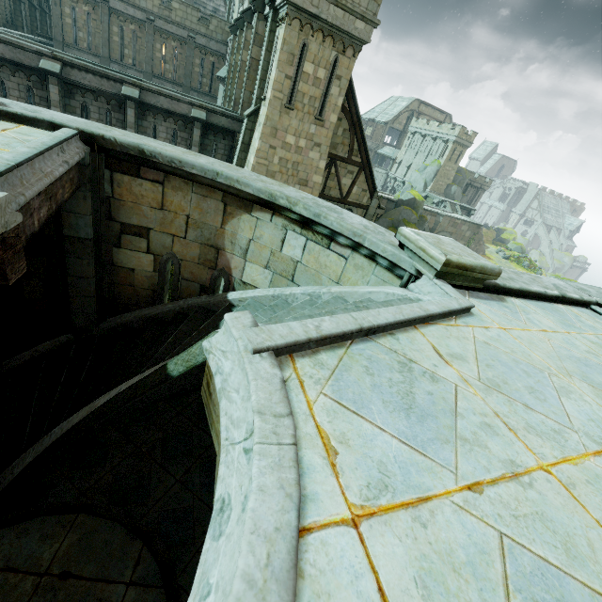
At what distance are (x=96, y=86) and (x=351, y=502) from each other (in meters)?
20.4

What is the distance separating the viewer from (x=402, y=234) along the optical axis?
12.6ft

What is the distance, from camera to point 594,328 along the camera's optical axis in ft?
13.3

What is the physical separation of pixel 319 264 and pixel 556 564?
3.97 meters

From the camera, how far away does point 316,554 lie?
3.17 feet

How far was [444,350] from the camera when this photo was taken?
7.63 feet

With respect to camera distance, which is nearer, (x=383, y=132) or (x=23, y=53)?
(x=23, y=53)

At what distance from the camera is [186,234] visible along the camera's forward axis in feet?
17.0

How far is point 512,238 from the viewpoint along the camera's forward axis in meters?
64.1

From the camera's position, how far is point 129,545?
4.21 metres

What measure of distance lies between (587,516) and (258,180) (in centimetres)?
490

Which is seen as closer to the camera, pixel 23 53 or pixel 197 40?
pixel 23 53

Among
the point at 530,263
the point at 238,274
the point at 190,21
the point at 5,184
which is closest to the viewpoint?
the point at 5,184

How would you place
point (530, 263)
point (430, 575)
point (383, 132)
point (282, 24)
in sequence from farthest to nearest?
point (383, 132), point (530, 263), point (282, 24), point (430, 575)

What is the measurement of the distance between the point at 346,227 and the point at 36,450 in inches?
197

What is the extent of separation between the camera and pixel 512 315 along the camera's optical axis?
3.48 m

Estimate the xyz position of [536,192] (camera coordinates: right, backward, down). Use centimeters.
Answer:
(6140, -7844, -2831)

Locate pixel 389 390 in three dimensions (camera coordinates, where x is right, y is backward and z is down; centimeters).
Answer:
(51, -174, 52)

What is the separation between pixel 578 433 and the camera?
195 centimetres

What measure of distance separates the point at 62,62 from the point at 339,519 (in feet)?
68.0

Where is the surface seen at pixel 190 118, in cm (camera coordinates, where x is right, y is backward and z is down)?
(-616, -1677, -1014)

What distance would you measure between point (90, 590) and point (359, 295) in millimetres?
5011

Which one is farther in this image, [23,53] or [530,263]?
[530,263]
